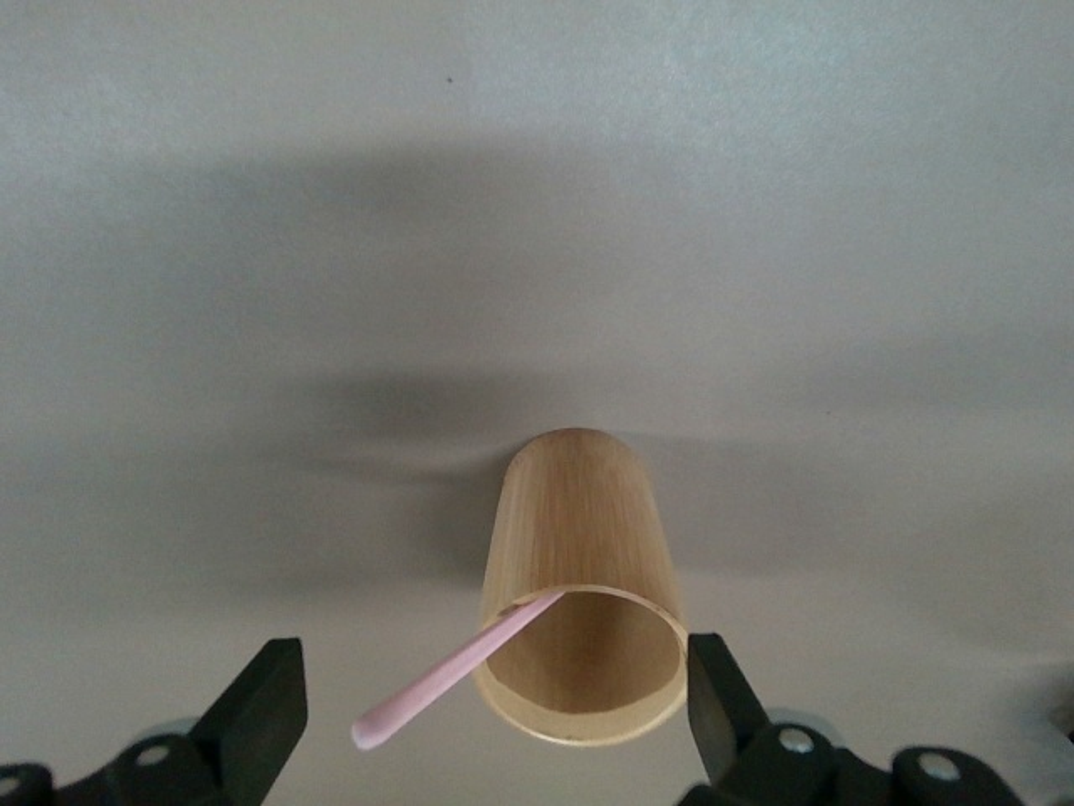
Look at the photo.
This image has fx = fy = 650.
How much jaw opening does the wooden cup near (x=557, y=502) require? 7.2 cm.
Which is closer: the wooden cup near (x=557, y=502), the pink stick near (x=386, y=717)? The pink stick.
